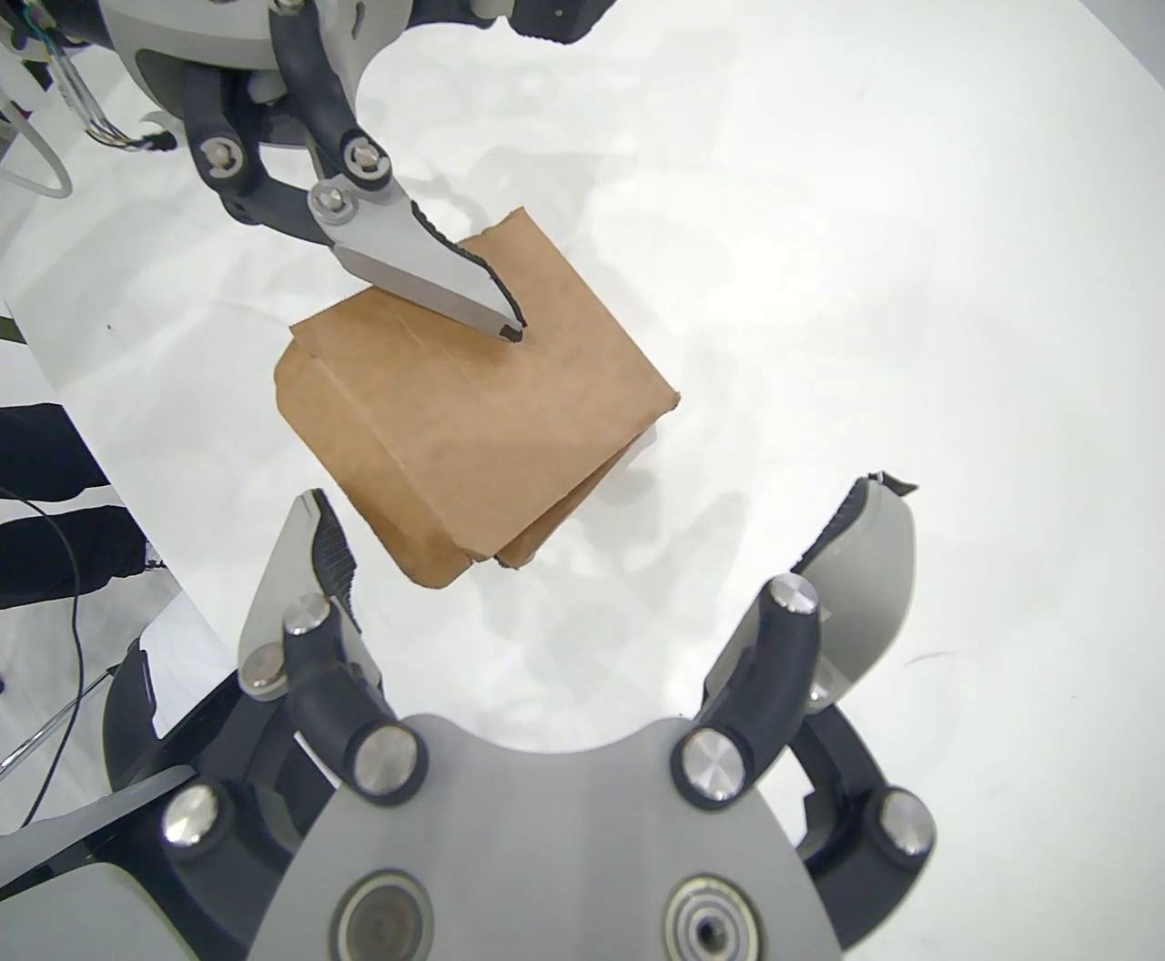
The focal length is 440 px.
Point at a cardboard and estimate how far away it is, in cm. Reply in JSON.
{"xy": [462, 441], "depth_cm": 11.9}
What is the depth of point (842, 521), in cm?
8.0
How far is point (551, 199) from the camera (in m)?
0.220
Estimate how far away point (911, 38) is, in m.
0.187
